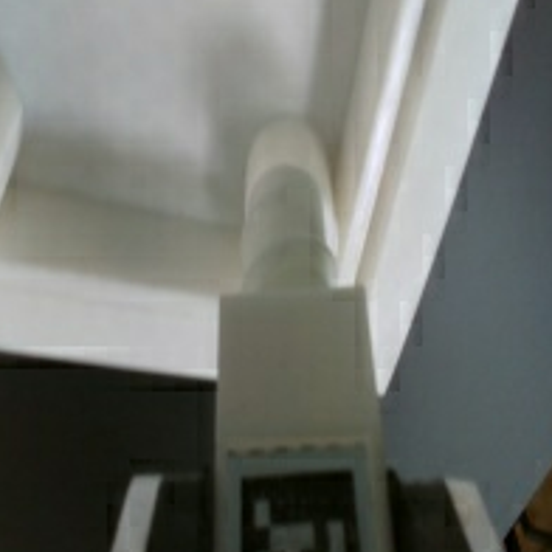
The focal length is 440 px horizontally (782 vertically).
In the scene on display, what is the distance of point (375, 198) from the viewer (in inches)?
6.02

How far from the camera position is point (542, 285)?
21.2 cm

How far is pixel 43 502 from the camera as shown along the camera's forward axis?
0.251 metres

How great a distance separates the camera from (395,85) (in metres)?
0.137

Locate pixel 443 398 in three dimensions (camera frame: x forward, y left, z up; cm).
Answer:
(24.0, -9.0, -3.7)

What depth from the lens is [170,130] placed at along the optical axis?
165mm

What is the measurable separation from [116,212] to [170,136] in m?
0.030

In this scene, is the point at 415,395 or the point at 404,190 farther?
the point at 415,395

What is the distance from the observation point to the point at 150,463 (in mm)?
243

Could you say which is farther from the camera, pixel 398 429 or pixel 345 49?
pixel 398 429

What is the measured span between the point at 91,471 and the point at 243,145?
5.71 inches

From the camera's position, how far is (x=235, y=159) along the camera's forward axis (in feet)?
0.562

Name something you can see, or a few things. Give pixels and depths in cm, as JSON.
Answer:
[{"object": "raised inner wall", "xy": [395, 119], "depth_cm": 14.1}]

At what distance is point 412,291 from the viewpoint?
169mm

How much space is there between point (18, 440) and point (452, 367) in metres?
0.225

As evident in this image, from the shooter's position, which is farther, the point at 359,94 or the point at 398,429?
the point at 398,429

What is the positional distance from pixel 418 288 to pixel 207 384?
0.350ft

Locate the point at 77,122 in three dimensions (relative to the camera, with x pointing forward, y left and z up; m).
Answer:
(0.161, 0.072, 0.031)
